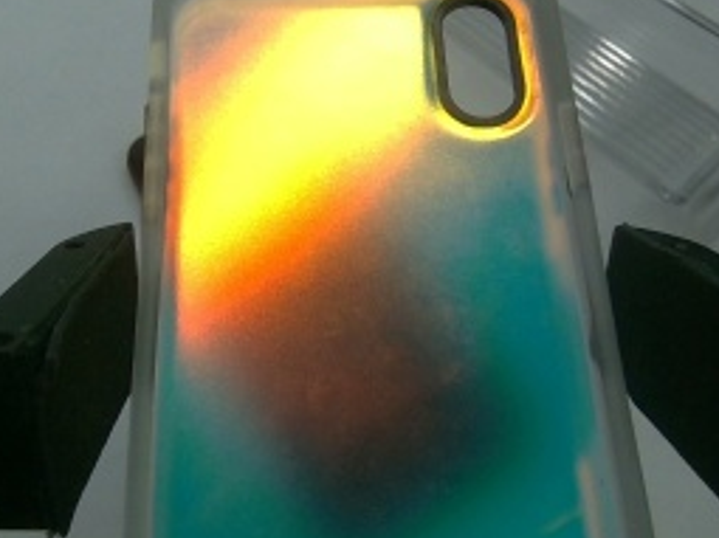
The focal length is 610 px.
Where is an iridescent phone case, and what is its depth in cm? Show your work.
Position in the image: (384, 446)
Endpoints: (145, 266), (599, 266)
Size in the image = 599 - 145 = 454 px
Physical size ≈ 6.5 cm
Distance = focal length · physical size / size in the image = 610 · 6.5 / 454 = 8.7 cm
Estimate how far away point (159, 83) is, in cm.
9.7
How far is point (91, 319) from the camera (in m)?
0.078
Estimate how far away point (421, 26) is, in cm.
9.6
